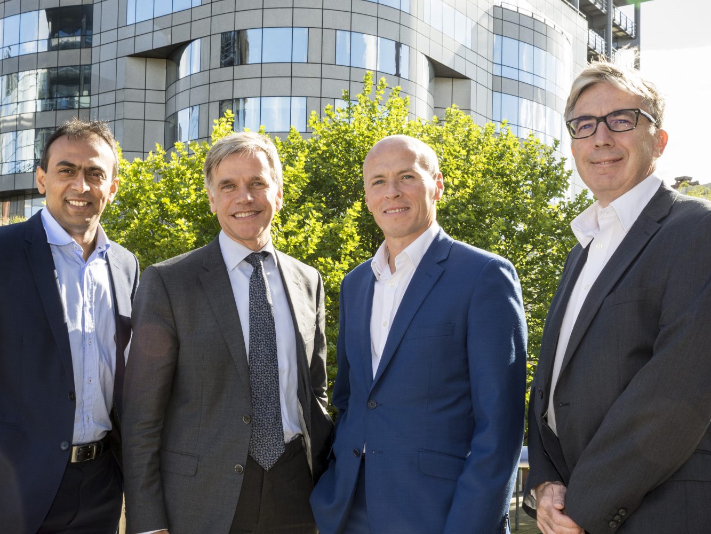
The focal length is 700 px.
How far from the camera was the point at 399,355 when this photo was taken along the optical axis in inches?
123

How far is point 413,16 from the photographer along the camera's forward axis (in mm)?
36203

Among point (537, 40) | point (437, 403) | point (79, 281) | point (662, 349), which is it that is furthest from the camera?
point (537, 40)

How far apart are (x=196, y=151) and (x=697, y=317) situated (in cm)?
1953

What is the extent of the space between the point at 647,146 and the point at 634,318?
83cm

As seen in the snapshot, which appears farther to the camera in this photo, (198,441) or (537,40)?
(537,40)

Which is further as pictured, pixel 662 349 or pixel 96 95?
pixel 96 95

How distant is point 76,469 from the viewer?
339 cm

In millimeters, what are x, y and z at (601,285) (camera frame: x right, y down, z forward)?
(966, 72, 2745)

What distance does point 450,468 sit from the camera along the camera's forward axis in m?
2.97

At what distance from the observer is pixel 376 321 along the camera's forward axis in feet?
11.1

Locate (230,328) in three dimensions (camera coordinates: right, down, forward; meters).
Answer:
(-0.61, 0.30, 3.37)

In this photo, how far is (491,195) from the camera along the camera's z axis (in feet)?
70.4

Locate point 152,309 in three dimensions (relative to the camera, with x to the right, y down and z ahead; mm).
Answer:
(-967, 202, 3301)

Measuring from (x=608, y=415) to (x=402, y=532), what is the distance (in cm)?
102

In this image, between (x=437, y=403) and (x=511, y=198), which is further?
(x=511, y=198)

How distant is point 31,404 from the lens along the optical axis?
10.8 ft

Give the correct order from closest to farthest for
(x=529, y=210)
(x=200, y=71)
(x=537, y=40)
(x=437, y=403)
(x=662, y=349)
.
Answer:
1. (x=662, y=349)
2. (x=437, y=403)
3. (x=529, y=210)
4. (x=200, y=71)
5. (x=537, y=40)

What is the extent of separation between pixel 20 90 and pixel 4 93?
3.94ft

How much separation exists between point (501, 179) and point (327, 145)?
6.27 metres

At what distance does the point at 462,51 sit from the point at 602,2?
23.9 m

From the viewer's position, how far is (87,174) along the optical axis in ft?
12.3

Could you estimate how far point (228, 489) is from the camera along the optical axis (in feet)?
10.5
